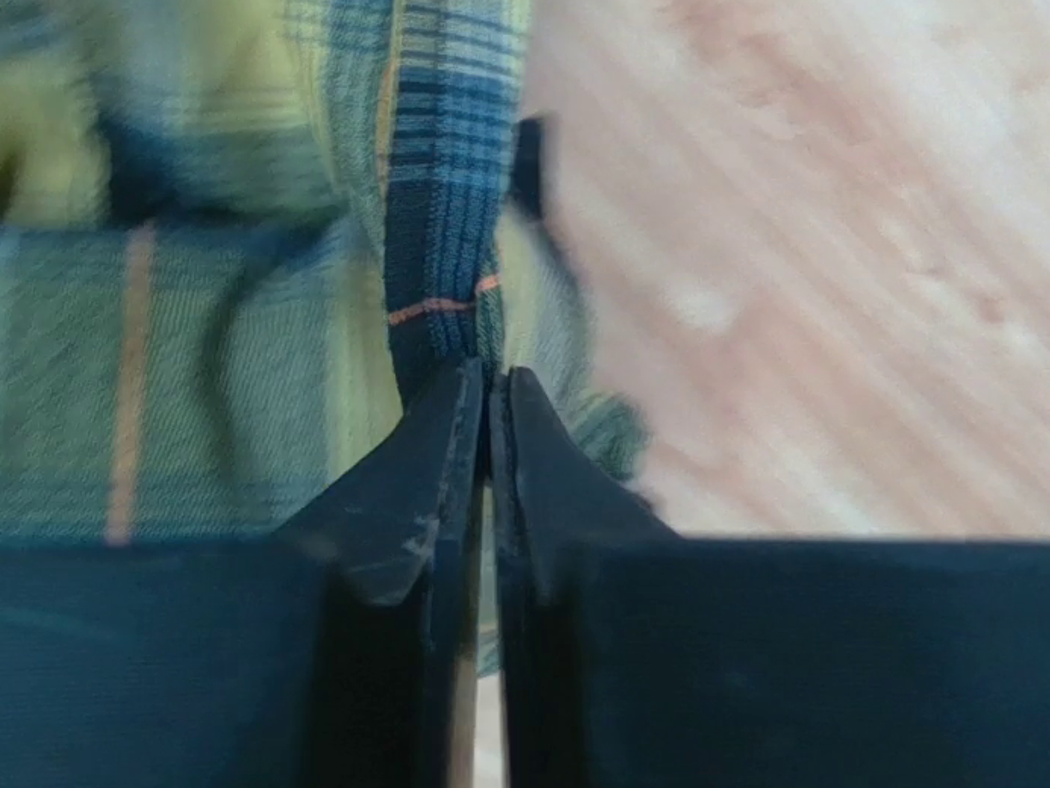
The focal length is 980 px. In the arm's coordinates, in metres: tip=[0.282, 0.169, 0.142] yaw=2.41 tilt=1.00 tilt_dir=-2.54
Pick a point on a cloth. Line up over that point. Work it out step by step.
Cloth: at (29, 9)
Spot straight below the gripper: (337, 370)
Offset right in the picture ≈ -0.078 m
Offset up in the picture ≈ 0.085 m
Picture right, in the arm's axes = (cos(yaw), sin(yaw)) = (cos(2.41), sin(2.41)) = (-0.744, 0.668)
Picture up, in the arm's axes = (-sin(yaw), cos(yaw)) = (-0.668, -0.744)
Move = offset right * picture right + offset up * picture up = -0.078 * (-0.744, 0.668) + 0.085 * (-0.668, -0.744) = (0.001, -0.115) m
New position = tip + move = (0.282, 0.169) + (0.001, -0.115) = (0.283, 0.054) m
Length of the move = sqrt(0.001^2 + (-0.115)^2) = 0.115 m
Lined up before the move (within 0.02 m)? 0.115 >= 0.02, so no
